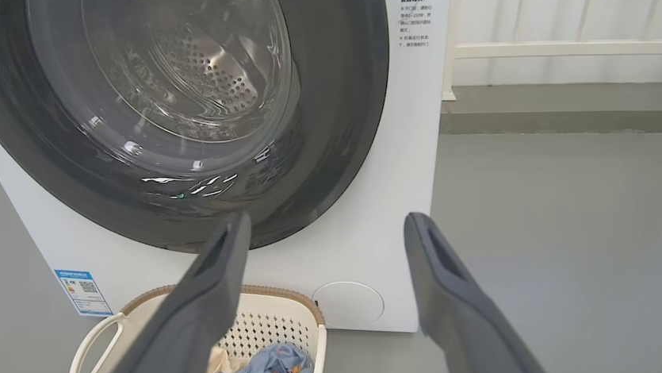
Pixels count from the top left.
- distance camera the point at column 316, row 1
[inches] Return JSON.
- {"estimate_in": 12.5}
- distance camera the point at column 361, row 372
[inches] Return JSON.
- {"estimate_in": 23.1}
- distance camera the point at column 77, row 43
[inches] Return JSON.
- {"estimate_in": 16.7}
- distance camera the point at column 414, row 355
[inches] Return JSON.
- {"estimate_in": 23.8}
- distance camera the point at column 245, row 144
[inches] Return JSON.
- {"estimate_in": 18.6}
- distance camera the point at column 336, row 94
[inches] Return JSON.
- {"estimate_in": 14.2}
